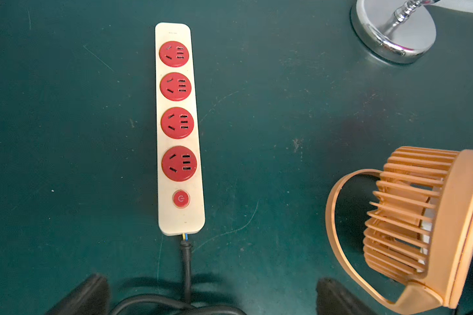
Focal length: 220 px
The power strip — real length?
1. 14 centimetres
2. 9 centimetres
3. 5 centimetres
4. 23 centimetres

4

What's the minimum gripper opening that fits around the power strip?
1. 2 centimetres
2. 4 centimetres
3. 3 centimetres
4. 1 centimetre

2

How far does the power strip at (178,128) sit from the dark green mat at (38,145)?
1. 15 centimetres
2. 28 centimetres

1

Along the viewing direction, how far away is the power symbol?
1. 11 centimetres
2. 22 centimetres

2

